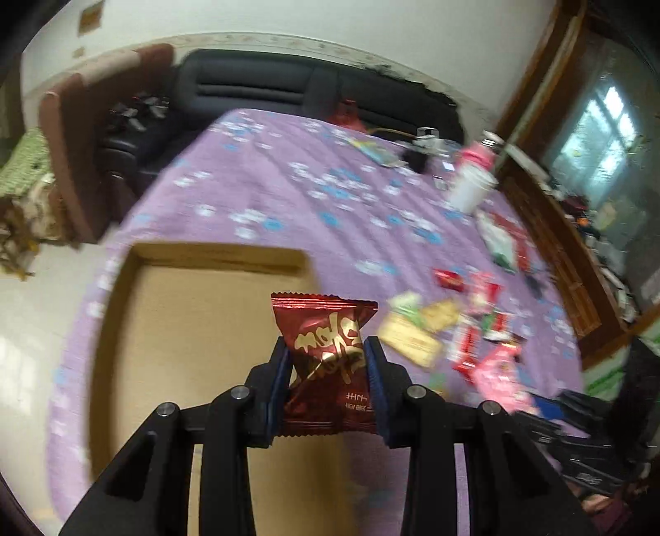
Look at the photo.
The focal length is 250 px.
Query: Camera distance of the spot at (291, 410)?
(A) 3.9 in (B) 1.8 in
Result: A
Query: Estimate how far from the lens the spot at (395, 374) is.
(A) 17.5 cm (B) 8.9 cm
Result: B
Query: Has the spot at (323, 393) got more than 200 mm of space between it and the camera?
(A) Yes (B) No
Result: B
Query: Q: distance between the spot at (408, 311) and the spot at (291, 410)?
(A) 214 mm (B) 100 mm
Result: A
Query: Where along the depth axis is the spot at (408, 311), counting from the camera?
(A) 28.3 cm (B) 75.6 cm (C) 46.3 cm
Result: A
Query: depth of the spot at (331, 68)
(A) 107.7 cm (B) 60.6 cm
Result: A
